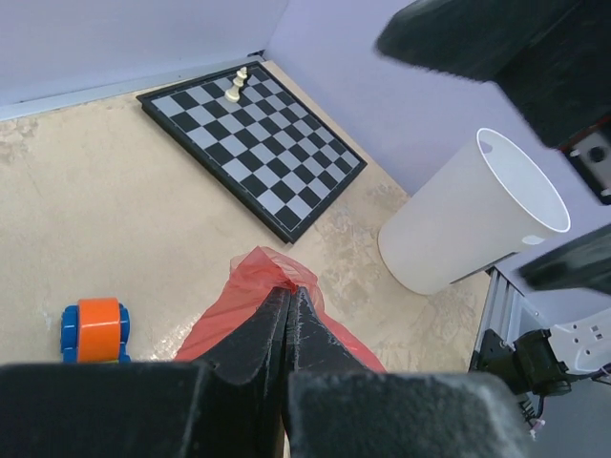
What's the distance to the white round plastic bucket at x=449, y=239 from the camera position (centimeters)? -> The white round plastic bucket at x=449, y=239 sits 56.3 cm from the camera.
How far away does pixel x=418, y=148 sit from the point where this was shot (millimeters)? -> Pixel x=418, y=148 appears at a camera distance of 813 mm.
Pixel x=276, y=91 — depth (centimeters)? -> Seen from the camera, pixel x=276, y=91 lies at a depth of 74.9 cm.
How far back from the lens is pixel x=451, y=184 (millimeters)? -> The camera is separated from pixel x=451, y=184 by 547 mm.
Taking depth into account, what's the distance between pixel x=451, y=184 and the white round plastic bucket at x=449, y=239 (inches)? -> The distance from pixel x=451, y=184 to the white round plastic bucket at x=449, y=239 is 3.2 in.
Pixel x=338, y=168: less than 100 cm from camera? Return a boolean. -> true
